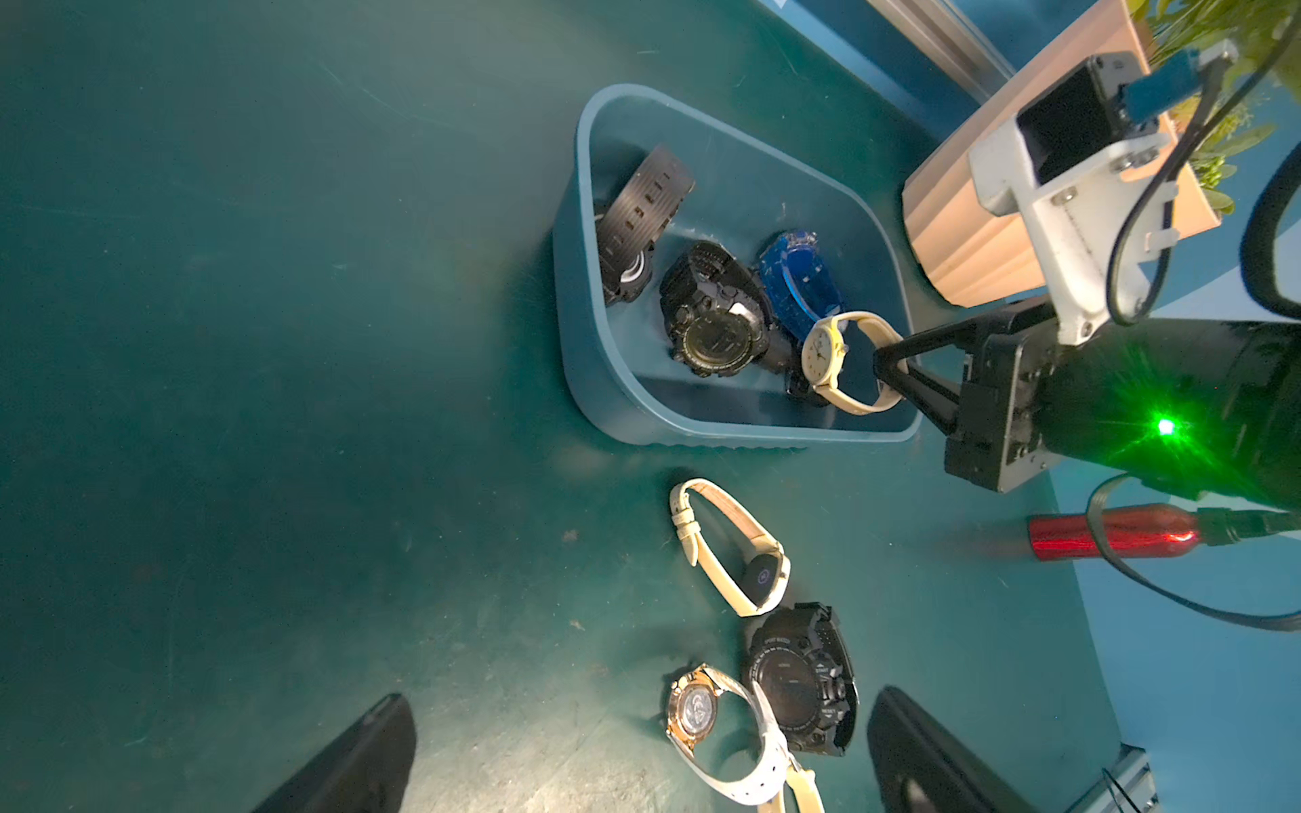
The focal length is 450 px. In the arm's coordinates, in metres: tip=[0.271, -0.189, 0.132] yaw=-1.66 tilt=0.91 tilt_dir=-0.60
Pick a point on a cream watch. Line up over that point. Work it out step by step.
Cream watch: at (820, 353)
Going straight down, the gripper lands at: (493, 625)
Gap right in the image ≈ 0.157 m
Gap up in the image ≈ 0.132 m
Image right, in the arm's axes = (cos(yaw), sin(yaw)) = (cos(-1.66), sin(-1.66)) = (-0.089, -0.996)
Image up, in the arm's axes = (-sin(yaw), cos(yaw)) = (0.996, -0.089)
Move = gap right × image right + gap up × image up = 0.157 × (-0.089, -0.996) + 0.132 × (0.996, -0.089) = (0.117, -0.168) m
New position = tip + move = (0.271, -0.189) + (0.117, -0.168) = (0.388, -0.357) m
Length of the move = √(0.117² + (-0.168)²) = 0.205 m
Lined up before moving (within 0.02 m)? 0.205 ≥ 0.02, so no
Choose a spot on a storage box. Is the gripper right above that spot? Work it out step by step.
Storage box: at (634, 412)
Going straight down, the gripper lands at: (493, 625)
Gap right in the image ≈ 0.037 m
Gap up in the image ≈ 0.080 m
Image right, in the arm's axes = (cos(yaw), sin(yaw)) = (cos(-1.66), sin(-1.66)) = (-0.089, -0.996)
Image up, in the arm's axes = (-sin(yaw), cos(yaw)) = (0.996, -0.089)
Move = gap right × image right + gap up × image up = 0.037 × (-0.089, -0.996) + 0.080 × (0.996, -0.089) = (0.076, -0.044) m
New position = tip + move = (0.271, -0.189) + (0.076, -0.044) = (0.347, -0.233) m
Length of the move = √(0.076² + (-0.044)²) = 0.088 m
Lined up (within 0.02 m)? 0.088 ≥ 0.02, so no
